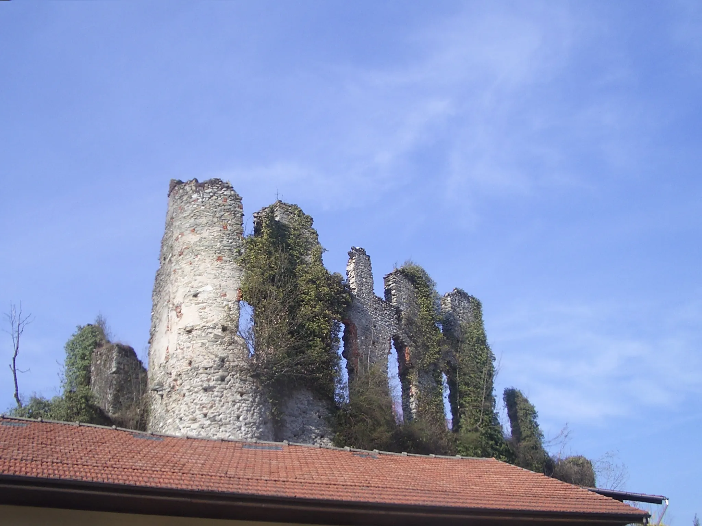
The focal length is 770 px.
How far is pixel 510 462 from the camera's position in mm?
23359

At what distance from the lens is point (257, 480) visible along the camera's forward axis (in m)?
9.78

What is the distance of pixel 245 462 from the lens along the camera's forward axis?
35.5 feet

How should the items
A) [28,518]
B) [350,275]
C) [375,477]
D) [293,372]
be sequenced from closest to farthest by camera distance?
[28,518]
[375,477]
[293,372]
[350,275]

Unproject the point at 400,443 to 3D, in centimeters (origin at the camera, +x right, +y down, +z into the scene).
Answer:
(129, 467, 1998)

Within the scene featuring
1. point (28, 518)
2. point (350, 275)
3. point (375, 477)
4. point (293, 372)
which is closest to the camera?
point (28, 518)

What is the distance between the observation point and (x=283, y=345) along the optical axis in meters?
18.6

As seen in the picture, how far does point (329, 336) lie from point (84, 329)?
287 inches

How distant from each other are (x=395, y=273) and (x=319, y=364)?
21.3ft

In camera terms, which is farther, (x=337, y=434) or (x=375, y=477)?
(x=337, y=434)

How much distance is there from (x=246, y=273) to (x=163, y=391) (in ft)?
11.3

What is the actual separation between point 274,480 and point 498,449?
14.6 meters

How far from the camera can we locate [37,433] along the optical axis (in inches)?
420

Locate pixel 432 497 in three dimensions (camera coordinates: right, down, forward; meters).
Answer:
(1.10, 3.19, 10.54)

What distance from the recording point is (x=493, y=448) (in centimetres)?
2309

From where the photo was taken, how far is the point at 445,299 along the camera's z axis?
1046 inches

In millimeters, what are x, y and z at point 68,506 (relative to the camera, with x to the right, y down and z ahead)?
(-3218, 2780, 8828)

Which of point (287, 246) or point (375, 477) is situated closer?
point (375, 477)

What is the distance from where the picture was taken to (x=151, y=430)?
60.5 ft

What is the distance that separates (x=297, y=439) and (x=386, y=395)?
10.2ft

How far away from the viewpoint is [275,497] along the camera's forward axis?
9.34 meters

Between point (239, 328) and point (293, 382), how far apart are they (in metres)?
1.90

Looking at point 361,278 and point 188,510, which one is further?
point 361,278
